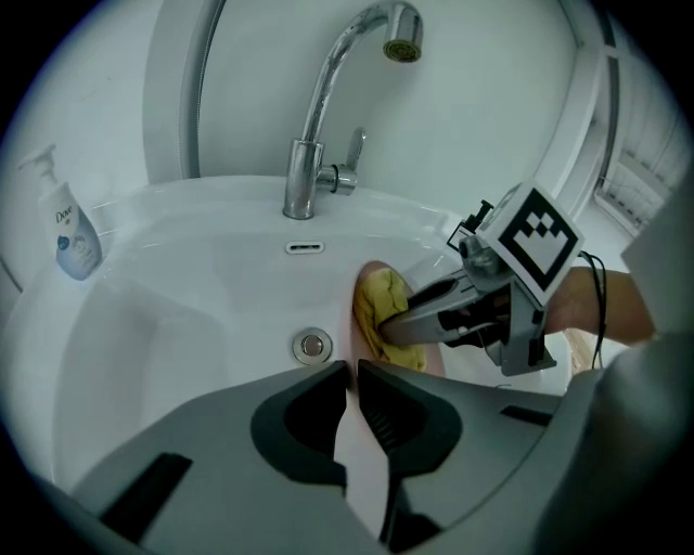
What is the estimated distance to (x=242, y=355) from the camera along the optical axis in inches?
8.00

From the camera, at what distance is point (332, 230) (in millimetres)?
231

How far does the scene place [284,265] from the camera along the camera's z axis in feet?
0.733

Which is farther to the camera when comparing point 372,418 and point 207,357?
point 207,357

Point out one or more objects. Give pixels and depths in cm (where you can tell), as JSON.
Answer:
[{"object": "cloth", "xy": [383, 313], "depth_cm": 15.7}, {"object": "chrome faucet", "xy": [320, 108]}, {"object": "drain", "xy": [313, 345], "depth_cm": 24.5}, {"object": "soap bottle", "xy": [75, 234]}]

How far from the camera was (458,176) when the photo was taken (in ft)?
1.585

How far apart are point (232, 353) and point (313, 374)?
7.89 inches

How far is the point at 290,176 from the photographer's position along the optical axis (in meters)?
0.191

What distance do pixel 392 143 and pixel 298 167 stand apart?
1.133 feet

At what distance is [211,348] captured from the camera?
0.617ft

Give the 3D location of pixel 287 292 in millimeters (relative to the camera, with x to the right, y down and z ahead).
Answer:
(-97, 21, 248)

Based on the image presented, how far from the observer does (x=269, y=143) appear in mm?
262

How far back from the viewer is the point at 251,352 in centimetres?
21.0

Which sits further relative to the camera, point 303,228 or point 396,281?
point 303,228

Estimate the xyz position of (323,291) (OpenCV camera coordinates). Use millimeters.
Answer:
(-44, 21, 274)

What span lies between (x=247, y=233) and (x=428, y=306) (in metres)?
0.216

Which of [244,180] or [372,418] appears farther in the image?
[244,180]

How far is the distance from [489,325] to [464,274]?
0.184 ft
